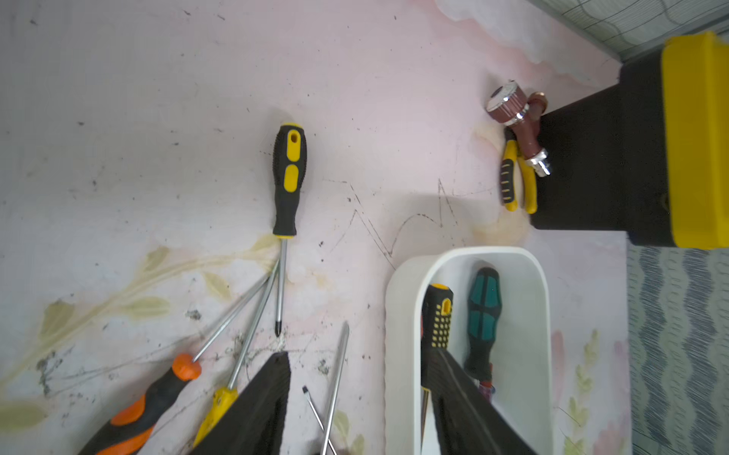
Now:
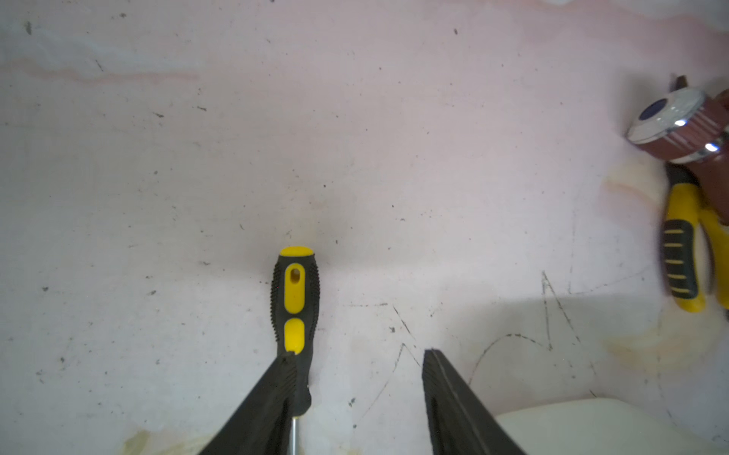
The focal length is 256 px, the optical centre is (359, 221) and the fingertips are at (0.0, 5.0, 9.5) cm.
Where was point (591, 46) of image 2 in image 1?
[469, 51]
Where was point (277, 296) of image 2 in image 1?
[281, 148]
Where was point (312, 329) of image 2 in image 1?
[302, 179]
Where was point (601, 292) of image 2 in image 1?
[469, 197]
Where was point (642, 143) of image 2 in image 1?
[491, 111]
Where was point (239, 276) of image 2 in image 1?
[245, 145]
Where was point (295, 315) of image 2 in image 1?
[294, 163]
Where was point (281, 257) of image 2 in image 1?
[283, 127]
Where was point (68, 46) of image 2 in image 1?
out of view
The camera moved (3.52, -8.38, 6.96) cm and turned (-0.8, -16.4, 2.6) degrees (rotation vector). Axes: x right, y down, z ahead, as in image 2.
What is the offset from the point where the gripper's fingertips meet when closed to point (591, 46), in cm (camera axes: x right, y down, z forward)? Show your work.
Match in image 1: (469, 51)
Lens distortion: small, but non-square pixels can throw off triangulation
Depth by eye ≈ 18.4 cm
Right of the camera ≈ 16.7 cm
Down from the camera ≈ -11.8 cm
Offset = (right, down, depth) − fingertips = (16.7, -11.8, 18.4) − (0.0, 5.0, 9.5) = (16.7, -16.8, 8.9) cm
Between the fingers? no
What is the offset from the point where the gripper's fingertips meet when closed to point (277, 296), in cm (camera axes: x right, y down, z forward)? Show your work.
Match in image 1: (281, 148)
Lens distortion: small, but non-square pixels can throw off triangulation
Depth by eye ≈ 12.2 cm
Right of the camera ≈ -3.9 cm
Down from the camera ≈ 3.3 cm
Offset = (right, down, depth) − fingertips = (-3.9, 3.3, 12.2) − (0.0, 5.0, 9.5) = (-3.9, -1.7, 2.7) cm
Between the fingers? no
